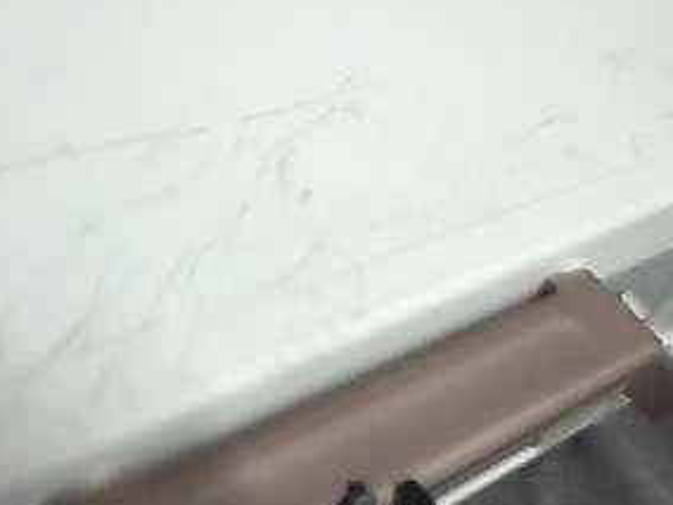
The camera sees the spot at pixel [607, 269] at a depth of 264 millimeters.
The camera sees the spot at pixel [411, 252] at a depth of 216 millimeters.
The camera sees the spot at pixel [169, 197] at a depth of 205 millimeters.
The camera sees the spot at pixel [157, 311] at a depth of 189 millimeters.
